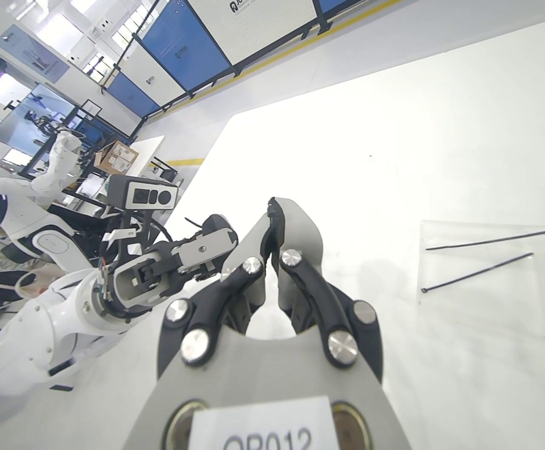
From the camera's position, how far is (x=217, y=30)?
7.017 ft

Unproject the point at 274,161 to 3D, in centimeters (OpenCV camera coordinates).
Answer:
(-2.7, -11.9, 46.1)

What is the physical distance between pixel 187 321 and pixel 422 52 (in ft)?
5.97

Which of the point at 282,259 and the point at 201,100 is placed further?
the point at 201,100

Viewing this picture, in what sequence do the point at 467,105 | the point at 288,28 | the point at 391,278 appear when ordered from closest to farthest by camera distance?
the point at 391,278
the point at 467,105
the point at 288,28

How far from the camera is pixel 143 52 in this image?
269.5cm

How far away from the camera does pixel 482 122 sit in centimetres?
26.2

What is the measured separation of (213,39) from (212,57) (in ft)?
0.84

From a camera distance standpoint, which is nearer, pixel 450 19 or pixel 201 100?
pixel 450 19

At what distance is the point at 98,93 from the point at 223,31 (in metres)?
3.09

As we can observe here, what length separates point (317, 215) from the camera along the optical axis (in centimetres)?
33.9

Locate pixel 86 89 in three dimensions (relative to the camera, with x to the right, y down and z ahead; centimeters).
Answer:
(-356.6, -216.9, 337.4)

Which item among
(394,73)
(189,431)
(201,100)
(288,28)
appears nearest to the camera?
(189,431)

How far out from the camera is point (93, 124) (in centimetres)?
337.4

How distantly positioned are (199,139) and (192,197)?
2.21m

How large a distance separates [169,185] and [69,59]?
532.6 cm

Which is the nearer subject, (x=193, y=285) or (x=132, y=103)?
(x=193, y=285)

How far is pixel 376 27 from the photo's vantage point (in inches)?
60.92

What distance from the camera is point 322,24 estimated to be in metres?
1.86

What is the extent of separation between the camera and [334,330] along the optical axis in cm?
6.1

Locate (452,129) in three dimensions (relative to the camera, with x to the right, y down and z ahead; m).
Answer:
(0.246, -0.121, 0.280)

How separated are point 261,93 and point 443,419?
2454 mm

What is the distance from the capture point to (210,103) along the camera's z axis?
8.837ft
